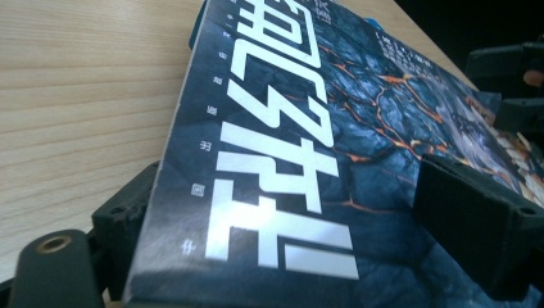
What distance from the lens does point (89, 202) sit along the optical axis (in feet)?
0.33

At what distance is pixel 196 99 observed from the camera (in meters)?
0.08

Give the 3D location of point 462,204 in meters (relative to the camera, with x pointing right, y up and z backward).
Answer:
(0.049, -0.013, -0.071)

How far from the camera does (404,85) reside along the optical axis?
0.537ft

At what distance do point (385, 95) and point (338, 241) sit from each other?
0.326 feet

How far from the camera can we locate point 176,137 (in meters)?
0.07

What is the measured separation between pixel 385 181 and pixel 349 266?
3.6cm

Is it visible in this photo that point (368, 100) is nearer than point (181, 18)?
Yes

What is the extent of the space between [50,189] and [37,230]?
0.049ft

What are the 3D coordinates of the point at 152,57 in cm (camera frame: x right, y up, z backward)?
(-6.7, 5.4, -15.4)

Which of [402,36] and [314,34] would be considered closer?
[314,34]

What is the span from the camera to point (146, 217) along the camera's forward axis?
0.168 feet

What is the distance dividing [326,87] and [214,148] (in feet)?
0.21

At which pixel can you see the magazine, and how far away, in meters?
(308, 128), 0.096 meters

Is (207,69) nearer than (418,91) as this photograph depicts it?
Yes

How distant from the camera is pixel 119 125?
0.12m

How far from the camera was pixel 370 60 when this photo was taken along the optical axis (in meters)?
0.16

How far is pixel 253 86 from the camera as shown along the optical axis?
0.10 meters
